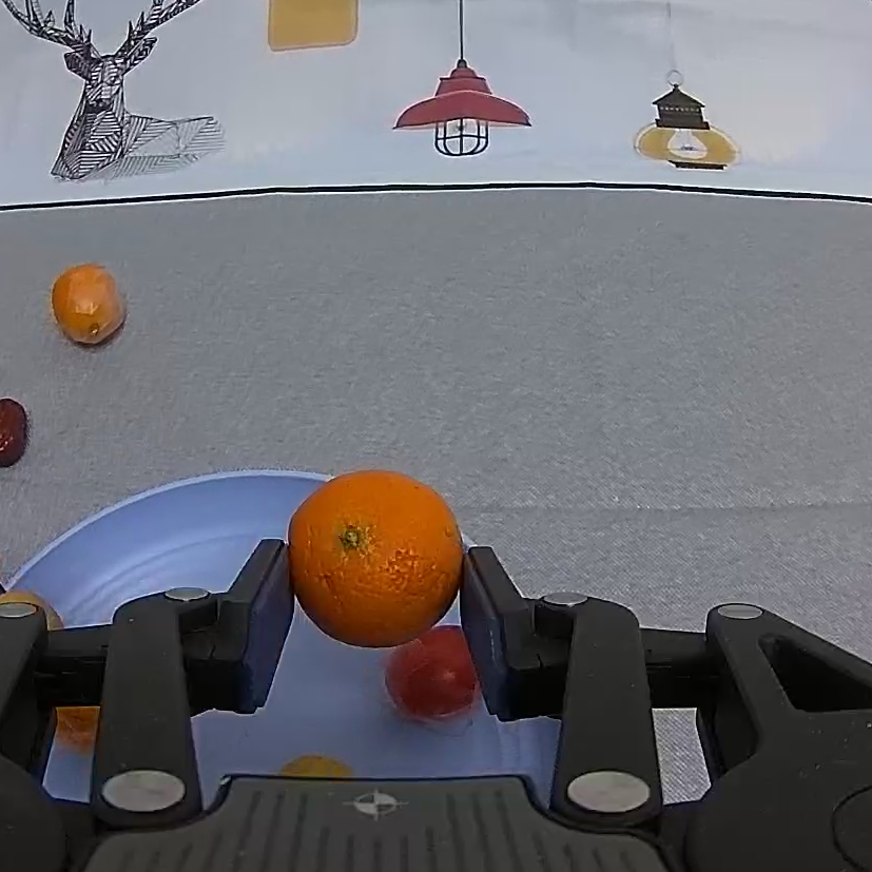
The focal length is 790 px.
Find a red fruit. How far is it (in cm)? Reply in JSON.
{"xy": [428, 673], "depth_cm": 21.5}
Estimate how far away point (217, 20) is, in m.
0.493
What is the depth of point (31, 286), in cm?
40.9
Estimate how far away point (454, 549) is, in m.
0.145
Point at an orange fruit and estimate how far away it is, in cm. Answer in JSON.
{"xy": [375, 539], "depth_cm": 14.0}
